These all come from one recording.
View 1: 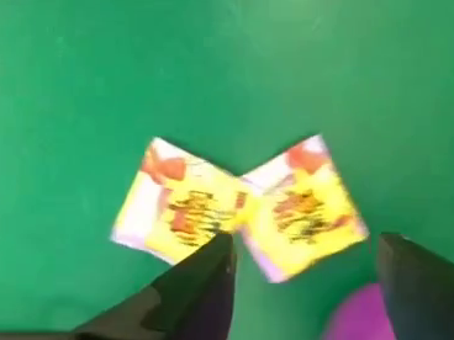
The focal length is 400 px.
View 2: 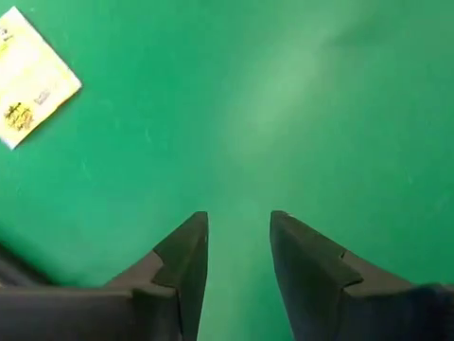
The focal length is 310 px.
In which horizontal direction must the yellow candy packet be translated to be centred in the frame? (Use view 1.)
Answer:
Left.
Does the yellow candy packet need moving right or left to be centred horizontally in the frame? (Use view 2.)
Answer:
Right.
